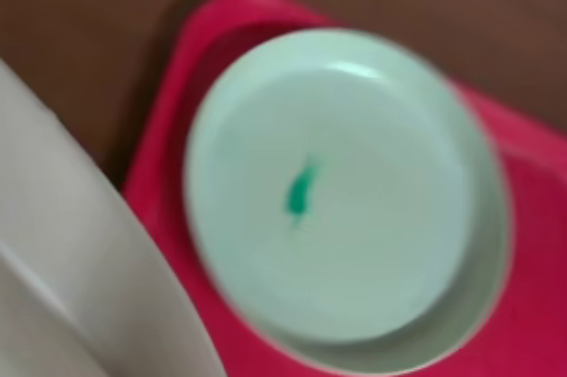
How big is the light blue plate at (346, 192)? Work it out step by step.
True size ~ 18.9 cm
Edge pixels: (266, 43), (425, 362)
Size in pixels = sqrt((425 - 266)**2 + (362 - 43)**2) = 356 px
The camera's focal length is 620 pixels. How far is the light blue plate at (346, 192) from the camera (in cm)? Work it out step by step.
Distance = focal length * true size / size in pixels = 620 * 18.9 / 356 = 32.9 cm
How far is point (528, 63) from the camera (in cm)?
41.8
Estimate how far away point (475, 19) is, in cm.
41.0
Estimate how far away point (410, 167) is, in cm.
35.9
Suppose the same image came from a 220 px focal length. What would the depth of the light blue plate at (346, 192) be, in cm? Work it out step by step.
Distance = focal length * true size / size in pixels = 220 * 18.9 / 356 = 11.7 cm
